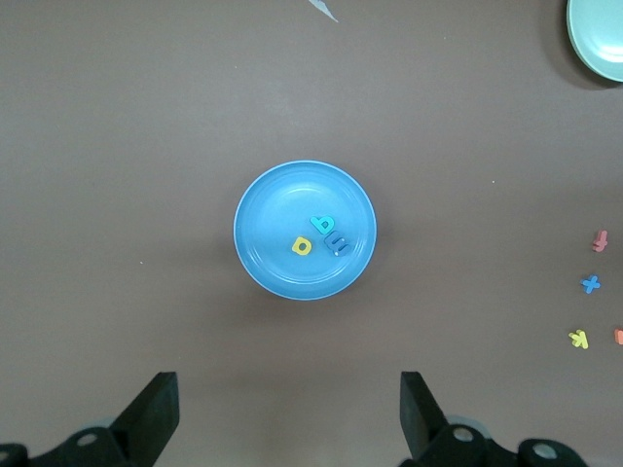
What's the z-distance of the surface at (x=337, y=328) from the camera? Use cm. No need to be exact. Spell it out. Answer: Fifty-eight centimetres.
I want to know how far the surface at (x=342, y=305) is from the camera. Use cm. No need to be exact. Spell it out. Answer: Fifty-eight centimetres.
Distance of the surface at (x=443, y=147) relative to the surface at (x=342, y=305)? Use cm. No need to be exact. Spell it out. Answer: Twenty-eight centimetres.
distance camera the surface at (x=99, y=281)
Use cm. No need to be exact. Spell it out. Answer: Fifty-four centimetres.
What's the range from the camera to the surface at (x=443, y=147)? Use cm. No need to be exact. Spell it out. Answer: Fifty-four centimetres.
how far the surface at (x=463, y=121) from the surface at (x=577, y=332)
Use cm. No need to be exact. Spell it out. Answer: Forty centimetres.
What is the distance between the camera and the surface at (x=170, y=342)? Use cm. No need to be exact. Spell it out. Answer: Fifty-seven centimetres.
